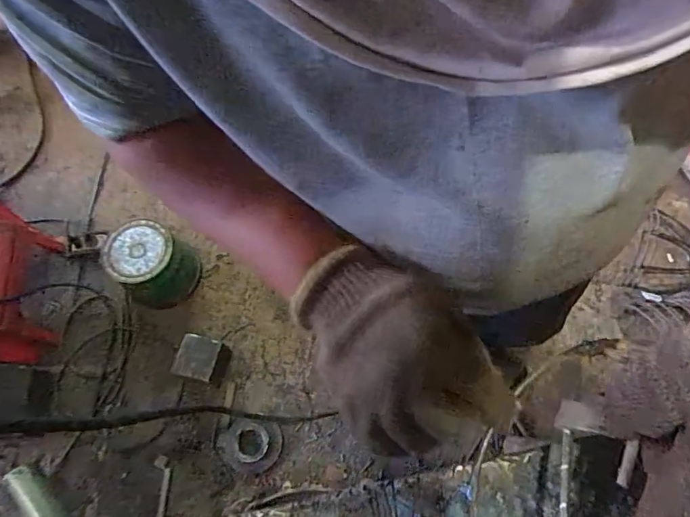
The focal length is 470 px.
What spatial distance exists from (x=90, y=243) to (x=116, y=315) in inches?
8.86

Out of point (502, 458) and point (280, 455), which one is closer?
point (502, 458)

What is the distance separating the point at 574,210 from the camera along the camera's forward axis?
0.261 meters

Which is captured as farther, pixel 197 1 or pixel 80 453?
pixel 80 453

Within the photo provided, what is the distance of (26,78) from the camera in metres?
1.558

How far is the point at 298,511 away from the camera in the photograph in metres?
0.305

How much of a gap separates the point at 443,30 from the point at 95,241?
1.366m

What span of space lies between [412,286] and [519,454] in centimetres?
14.0

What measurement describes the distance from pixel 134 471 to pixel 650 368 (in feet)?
3.908

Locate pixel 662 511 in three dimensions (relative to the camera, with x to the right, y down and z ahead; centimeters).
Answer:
(12.5, 10.0, 17.9)

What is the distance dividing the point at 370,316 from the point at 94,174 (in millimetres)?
1473

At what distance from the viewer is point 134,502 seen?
3.470 feet

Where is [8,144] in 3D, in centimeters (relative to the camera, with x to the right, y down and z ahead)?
(-100.6, -34.2, 144.1)

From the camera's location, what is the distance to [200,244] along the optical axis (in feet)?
4.486

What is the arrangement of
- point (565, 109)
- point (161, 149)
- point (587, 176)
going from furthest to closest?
point (161, 149)
point (587, 176)
point (565, 109)

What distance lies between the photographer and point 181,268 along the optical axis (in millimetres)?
1332

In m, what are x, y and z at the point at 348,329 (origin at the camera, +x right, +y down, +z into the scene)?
(0.002, 0.043, 0.283)

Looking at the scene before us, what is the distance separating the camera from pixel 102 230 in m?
1.386

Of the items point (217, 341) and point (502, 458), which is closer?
point (502, 458)

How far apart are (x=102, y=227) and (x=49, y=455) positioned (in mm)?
608

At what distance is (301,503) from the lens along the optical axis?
30.7 centimetres

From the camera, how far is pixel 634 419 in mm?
200

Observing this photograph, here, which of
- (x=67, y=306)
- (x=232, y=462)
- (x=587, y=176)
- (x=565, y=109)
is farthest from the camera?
(x=67, y=306)
